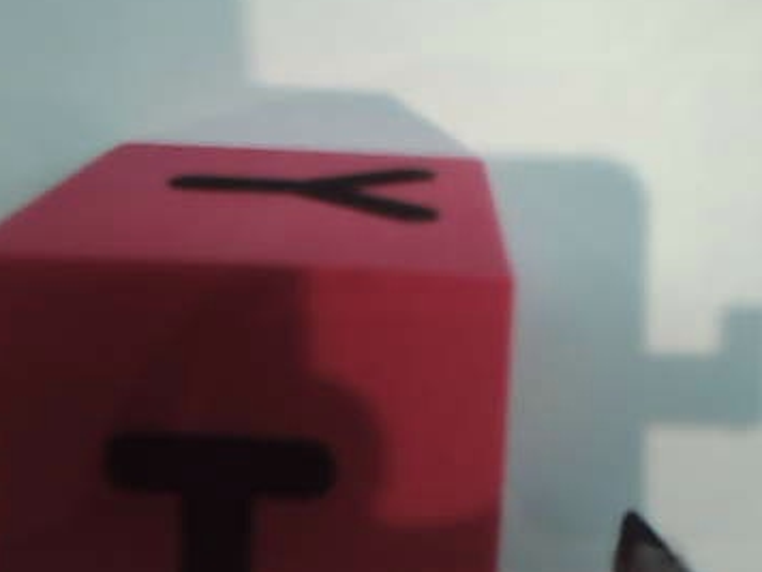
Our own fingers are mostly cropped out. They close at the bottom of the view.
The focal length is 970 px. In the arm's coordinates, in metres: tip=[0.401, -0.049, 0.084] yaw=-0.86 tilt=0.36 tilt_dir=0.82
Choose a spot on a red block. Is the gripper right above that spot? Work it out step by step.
Red block: at (232, 354)
Spot straight below the gripper: (310, 548)
Offset right in the image ≈ -0.006 m
Offset up in the image ≈ 0.022 m
Image right, in the arm's axes = (cos(yaw), sin(yaw)) = (cos(-0.86), sin(-0.86)) = (0.652, -0.758)
Image up, in the arm's axes = (-sin(yaw), cos(yaw)) = (0.758, 0.652)
Move = offset right × image right + offset up × image up = -0.006 × (0.652, -0.758) + 0.022 × (0.758, 0.652) = (0.013, 0.019) m
Goal = tip + move = (0.401, -0.049) + (0.013, 0.019) = (0.414, -0.030) m
Length of the move = √(0.013² + 0.019²) = 0.023 m
Lined up (within 0.02 m)? 0.023 ≥ 0.02, so no
